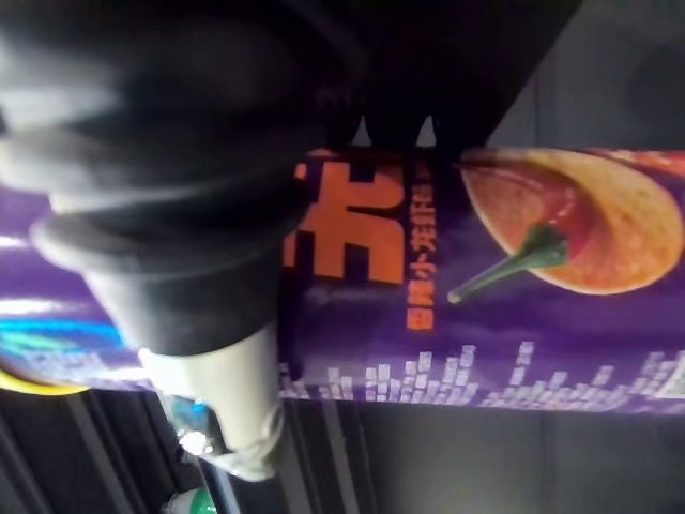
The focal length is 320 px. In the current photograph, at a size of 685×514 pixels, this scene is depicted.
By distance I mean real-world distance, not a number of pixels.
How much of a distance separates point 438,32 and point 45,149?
6.7 centimetres

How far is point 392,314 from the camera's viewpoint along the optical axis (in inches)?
2.91

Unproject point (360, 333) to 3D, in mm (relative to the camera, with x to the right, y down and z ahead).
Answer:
(6, 15, 75)

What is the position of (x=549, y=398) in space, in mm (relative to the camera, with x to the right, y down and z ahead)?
(54, 33, 82)

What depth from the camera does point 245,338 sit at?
64 millimetres

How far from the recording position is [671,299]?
0.070 metres

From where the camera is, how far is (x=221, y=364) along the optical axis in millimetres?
64

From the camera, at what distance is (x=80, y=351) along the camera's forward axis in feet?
0.271

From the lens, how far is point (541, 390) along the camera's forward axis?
0.261 feet

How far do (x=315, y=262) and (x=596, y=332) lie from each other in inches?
2.55

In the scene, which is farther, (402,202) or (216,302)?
(402,202)

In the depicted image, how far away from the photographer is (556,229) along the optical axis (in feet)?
0.244

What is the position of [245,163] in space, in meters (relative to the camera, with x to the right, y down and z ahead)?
(-0.013, -0.016, 0.048)

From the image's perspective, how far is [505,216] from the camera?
7.6 cm

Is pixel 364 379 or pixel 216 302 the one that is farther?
pixel 364 379

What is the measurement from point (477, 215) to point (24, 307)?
11.0 cm

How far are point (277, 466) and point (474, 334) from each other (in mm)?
60

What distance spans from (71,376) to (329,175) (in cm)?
8.8

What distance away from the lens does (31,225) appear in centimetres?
7.6

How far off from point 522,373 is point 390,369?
0.103 feet
